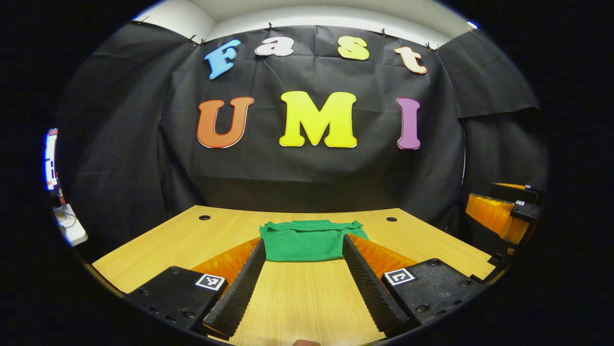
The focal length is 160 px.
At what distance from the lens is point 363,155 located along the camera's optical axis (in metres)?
0.619

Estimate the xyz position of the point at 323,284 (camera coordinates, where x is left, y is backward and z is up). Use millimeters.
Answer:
(-36, -245, -262)

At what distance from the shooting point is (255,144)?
60.1cm

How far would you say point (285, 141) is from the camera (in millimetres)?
605

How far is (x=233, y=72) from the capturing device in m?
0.556

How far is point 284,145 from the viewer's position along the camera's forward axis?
0.607 meters

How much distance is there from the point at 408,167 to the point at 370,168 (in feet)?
0.753

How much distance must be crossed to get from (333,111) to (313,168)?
291mm

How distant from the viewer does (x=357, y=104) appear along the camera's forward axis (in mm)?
591

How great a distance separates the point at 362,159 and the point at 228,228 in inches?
24.18

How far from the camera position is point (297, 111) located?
1.945 ft

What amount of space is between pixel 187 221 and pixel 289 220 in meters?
0.427

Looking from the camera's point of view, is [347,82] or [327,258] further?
[347,82]

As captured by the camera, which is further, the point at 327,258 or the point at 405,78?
the point at 405,78

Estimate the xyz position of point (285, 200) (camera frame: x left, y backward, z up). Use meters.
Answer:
(0.085, -0.633, -0.119)

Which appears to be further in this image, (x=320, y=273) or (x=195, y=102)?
(x=195, y=102)

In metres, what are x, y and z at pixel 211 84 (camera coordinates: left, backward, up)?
(0.492, -0.556, 0.535)

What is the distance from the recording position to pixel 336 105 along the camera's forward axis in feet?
1.937

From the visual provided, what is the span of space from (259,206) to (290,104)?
517mm

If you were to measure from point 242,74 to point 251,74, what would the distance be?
0.156 feet

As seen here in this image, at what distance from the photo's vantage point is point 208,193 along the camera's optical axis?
2.015 ft
